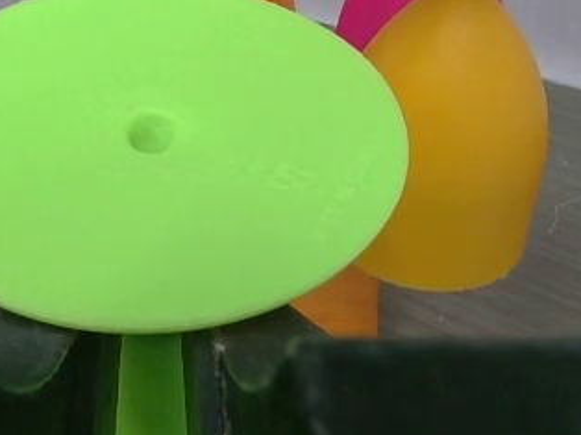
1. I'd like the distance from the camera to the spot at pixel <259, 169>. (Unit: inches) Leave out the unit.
4.0
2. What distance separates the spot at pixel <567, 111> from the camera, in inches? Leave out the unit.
26.3
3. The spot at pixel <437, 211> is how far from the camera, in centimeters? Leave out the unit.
25.5
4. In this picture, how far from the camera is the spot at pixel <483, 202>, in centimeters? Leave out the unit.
25.5
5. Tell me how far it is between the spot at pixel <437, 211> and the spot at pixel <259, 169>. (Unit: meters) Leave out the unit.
0.162
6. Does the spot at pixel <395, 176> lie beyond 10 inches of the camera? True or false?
False.
